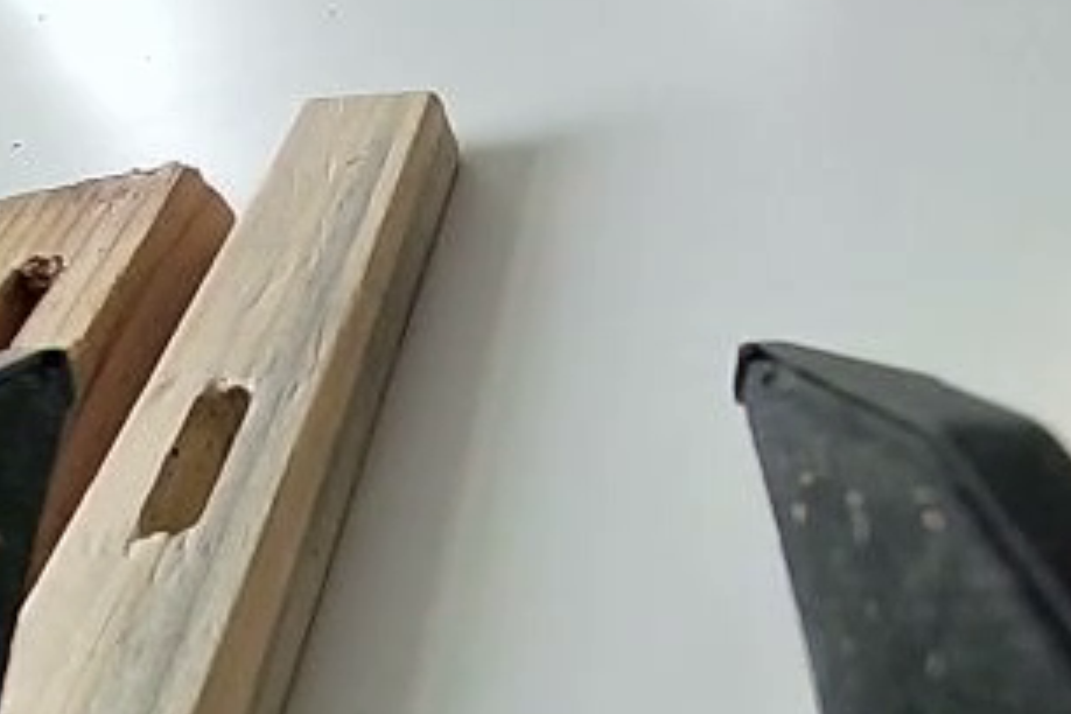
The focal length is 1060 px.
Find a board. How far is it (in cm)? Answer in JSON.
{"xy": [159, 638], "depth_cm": 13.8}
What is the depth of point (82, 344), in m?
0.192
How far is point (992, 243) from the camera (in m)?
0.170
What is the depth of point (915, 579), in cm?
7.1
